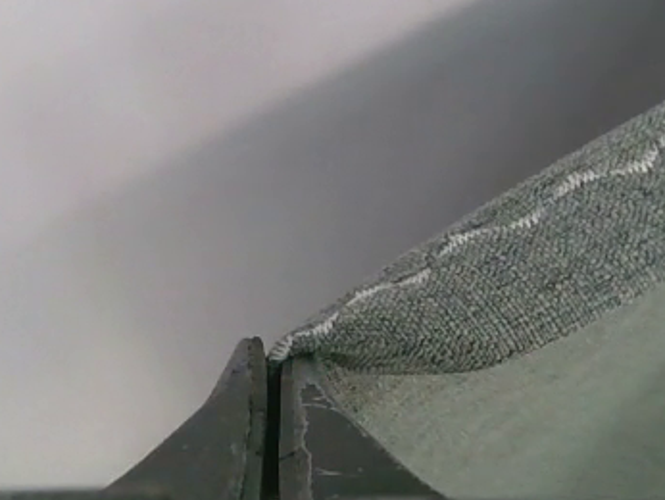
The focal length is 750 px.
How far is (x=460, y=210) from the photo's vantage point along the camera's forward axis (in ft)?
1.550

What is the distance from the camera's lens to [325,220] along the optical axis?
0.439m

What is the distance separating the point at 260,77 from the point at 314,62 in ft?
0.089

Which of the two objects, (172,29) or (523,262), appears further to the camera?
(172,29)

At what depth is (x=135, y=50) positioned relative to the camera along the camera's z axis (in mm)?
323

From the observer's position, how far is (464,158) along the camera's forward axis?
0.442 meters

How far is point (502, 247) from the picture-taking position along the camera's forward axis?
0.140 meters

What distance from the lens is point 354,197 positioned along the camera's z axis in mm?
434

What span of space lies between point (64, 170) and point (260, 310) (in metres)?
0.167

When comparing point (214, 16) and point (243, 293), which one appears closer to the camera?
point (214, 16)

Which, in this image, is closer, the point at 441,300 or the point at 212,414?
the point at 212,414

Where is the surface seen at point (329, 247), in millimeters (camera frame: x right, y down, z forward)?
(-2, -2, 456)

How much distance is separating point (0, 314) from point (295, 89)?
0.203 m

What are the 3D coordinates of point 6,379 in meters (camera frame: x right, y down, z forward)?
(-0.197, 0.079, 0.438)

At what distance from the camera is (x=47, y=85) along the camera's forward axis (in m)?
0.319

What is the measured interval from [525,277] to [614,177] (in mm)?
25

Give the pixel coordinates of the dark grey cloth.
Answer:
(664, 249)

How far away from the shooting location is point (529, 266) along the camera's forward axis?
14.2cm
